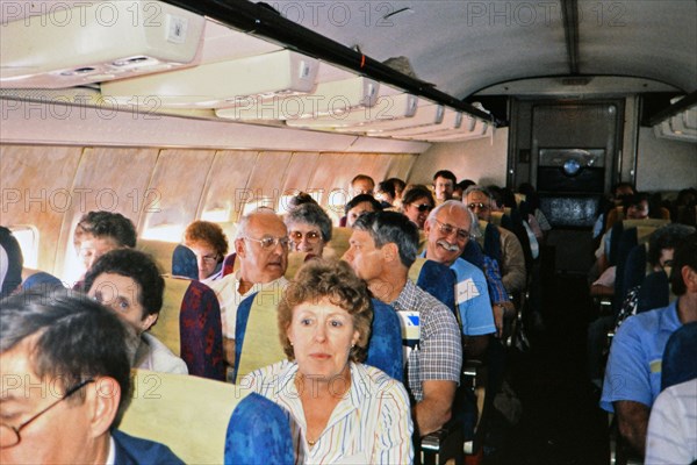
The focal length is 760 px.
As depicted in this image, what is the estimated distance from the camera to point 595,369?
6195 millimetres

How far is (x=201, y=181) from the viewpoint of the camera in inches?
272

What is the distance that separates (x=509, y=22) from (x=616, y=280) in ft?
9.91

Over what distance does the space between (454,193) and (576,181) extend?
5.56 metres

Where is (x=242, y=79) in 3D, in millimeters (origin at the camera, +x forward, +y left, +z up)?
(3686, 517, 744)

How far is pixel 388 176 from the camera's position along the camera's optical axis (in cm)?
1437

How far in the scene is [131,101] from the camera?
410cm

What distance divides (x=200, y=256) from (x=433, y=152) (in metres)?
10.9

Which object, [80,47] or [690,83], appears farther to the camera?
[690,83]

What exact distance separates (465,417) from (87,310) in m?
2.67

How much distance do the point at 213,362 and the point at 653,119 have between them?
29.7 feet

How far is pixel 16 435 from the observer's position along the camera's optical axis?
164cm

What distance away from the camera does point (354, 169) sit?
11.6 meters

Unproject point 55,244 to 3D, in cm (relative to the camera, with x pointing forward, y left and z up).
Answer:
(523, 203, -8)

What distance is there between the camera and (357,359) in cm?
288

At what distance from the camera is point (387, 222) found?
3996mm

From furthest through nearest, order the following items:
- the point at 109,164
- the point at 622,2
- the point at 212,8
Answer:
1. the point at 622,2
2. the point at 109,164
3. the point at 212,8

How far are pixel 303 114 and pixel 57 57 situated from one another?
2598mm

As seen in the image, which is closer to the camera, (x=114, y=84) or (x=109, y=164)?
(x=114, y=84)

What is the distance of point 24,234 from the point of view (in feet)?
16.2

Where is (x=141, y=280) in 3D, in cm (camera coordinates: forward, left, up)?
(318, 87, -20)

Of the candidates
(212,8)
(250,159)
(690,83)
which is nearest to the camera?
(212,8)

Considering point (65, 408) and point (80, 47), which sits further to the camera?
point (80, 47)
